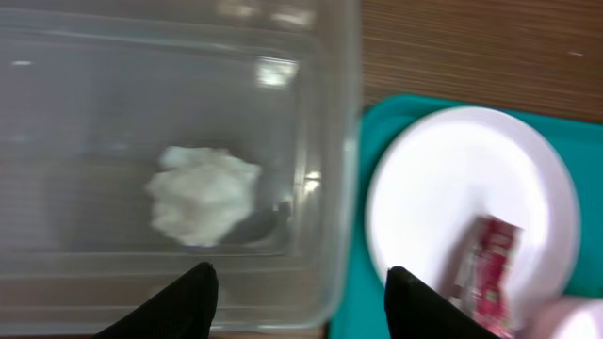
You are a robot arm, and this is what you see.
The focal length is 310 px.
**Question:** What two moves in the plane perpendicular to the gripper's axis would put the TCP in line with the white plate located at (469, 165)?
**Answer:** 150 mm right and 43 mm down

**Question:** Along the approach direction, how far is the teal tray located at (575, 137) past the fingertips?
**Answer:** approximately 202 mm

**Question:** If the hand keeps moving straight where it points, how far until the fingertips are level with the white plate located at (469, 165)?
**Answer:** approximately 175 mm

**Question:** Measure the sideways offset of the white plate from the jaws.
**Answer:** 150 mm right

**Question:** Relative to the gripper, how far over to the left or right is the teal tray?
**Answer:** 259 mm right

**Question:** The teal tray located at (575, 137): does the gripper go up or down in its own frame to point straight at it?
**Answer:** down

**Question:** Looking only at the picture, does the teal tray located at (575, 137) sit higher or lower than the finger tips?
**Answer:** higher

